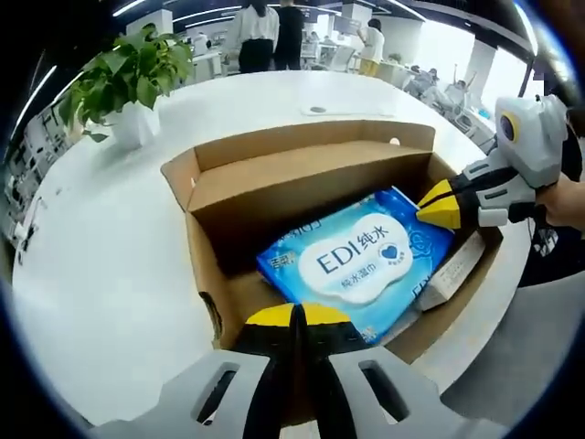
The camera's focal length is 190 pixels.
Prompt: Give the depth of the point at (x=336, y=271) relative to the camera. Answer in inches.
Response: 5.7in

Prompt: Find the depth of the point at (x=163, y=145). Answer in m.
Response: 0.331m

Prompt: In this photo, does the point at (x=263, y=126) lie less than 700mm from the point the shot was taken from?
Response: Yes

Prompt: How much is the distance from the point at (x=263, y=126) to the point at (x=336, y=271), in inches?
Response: 13.5in

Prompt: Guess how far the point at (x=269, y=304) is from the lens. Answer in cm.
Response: 16.9cm

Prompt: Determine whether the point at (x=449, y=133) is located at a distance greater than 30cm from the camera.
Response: Yes

